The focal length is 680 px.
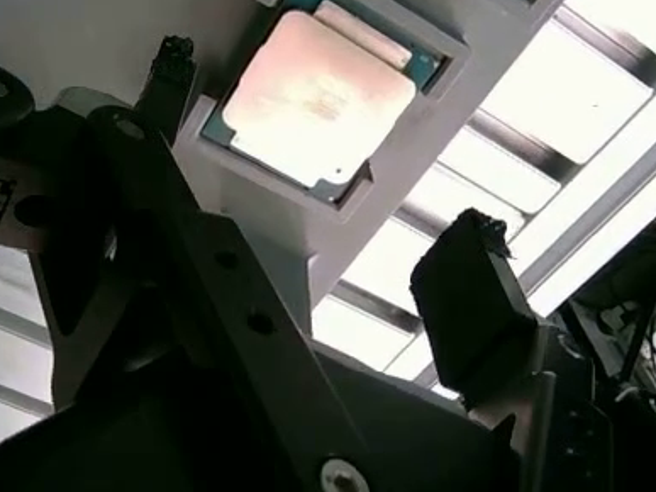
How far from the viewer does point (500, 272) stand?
5.30 inches

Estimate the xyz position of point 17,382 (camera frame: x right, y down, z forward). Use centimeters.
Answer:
(-12.7, 5.6, 27.0)

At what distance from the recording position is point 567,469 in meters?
0.085

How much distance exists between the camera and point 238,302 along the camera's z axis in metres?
0.080

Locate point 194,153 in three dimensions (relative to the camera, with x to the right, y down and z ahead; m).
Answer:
(-0.042, -0.029, 0.205)

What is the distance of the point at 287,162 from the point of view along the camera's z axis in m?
0.194

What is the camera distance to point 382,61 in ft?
0.583

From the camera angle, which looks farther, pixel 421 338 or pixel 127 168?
pixel 421 338

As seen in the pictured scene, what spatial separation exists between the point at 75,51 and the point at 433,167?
0.384ft

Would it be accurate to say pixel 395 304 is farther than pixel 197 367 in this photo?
Yes

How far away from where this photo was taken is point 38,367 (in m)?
0.265

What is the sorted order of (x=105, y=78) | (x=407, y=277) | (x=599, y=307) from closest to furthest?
1. (x=105, y=78)
2. (x=407, y=277)
3. (x=599, y=307)

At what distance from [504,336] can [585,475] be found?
1.62 inches

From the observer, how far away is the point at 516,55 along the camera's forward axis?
0.194 m

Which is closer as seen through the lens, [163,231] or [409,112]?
[163,231]

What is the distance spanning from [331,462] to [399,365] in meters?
0.213

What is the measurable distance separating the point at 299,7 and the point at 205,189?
0.226 ft

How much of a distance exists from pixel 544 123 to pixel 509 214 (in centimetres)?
3.5

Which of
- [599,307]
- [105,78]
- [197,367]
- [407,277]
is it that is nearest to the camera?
[197,367]

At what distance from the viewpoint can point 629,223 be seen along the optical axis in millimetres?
241

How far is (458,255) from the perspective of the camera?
0.144 meters

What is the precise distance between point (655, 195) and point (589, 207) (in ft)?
0.071

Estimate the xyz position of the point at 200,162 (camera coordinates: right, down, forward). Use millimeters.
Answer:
(-40, -26, 207)
